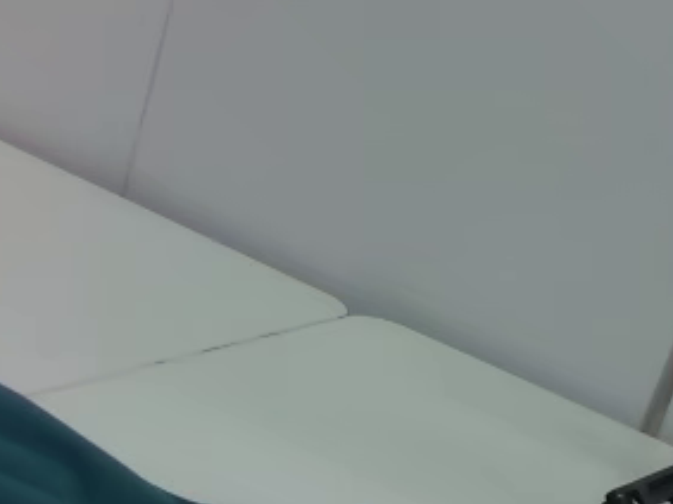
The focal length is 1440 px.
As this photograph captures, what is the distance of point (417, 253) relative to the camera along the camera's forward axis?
2.976 ft

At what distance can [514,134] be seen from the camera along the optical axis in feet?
2.858

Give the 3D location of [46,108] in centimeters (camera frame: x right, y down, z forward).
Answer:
(-20.1, -9.9, 102.0)

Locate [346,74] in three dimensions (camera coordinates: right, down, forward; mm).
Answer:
(6, -110, 915)

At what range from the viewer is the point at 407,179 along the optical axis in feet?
2.968

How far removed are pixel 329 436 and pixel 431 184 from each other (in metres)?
0.256

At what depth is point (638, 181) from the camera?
842mm

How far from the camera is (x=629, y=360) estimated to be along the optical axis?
0.856 metres

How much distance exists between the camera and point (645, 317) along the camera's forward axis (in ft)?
2.787

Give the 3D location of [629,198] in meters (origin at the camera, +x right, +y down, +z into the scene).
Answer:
(0.170, -0.031, 0.845)

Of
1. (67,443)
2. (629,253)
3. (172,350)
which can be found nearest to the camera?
(67,443)

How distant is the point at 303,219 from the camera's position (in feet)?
3.086

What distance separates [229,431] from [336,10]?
1.149ft

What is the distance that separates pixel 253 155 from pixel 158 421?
34.4 cm

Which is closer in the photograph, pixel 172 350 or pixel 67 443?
pixel 67 443

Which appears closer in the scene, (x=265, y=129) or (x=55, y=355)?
(x=55, y=355)

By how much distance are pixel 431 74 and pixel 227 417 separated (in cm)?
30.7

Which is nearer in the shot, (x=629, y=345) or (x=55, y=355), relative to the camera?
(x=55, y=355)

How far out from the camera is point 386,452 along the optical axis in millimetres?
689

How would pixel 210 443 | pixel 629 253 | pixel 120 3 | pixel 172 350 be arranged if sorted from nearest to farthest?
pixel 210 443 < pixel 172 350 < pixel 629 253 < pixel 120 3

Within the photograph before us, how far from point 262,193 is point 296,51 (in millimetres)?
94

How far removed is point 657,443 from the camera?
835 mm

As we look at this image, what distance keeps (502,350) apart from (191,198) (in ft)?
0.783
